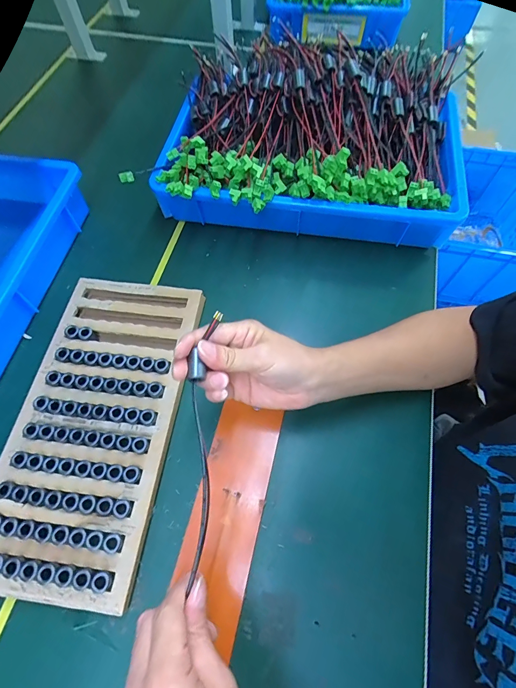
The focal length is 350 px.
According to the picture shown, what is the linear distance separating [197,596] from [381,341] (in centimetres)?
28.3

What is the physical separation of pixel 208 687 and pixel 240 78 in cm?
66.0

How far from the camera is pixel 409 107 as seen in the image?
1.597 ft

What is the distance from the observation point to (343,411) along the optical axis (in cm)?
40.5

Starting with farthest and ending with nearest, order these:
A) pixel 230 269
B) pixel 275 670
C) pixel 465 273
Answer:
pixel 465 273 > pixel 230 269 > pixel 275 670

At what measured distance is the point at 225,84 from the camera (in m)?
0.526

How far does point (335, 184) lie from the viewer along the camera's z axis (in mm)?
467

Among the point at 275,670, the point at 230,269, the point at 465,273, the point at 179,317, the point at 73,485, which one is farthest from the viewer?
the point at 465,273

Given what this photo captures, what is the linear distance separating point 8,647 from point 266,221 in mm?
552

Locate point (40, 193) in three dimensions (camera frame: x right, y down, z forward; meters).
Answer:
(-0.338, -0.234, 0.547)

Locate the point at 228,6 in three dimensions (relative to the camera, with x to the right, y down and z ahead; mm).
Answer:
(-51, -576, 600)

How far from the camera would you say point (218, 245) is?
53.7cm

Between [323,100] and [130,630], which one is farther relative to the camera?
[323,100]

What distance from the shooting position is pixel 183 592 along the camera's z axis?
258mm

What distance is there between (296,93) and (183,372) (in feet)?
1.356

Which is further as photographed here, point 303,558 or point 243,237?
point 243,237

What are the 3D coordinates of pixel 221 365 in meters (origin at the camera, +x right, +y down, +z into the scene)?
(-0.033, 0.020, 0.318)

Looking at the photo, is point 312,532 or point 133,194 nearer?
point 312,532

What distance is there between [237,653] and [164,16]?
111.2 centimetres

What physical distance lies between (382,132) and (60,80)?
700mm

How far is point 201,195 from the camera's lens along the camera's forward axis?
0.477 m

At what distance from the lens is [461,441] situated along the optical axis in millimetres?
379

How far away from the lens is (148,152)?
544 mm
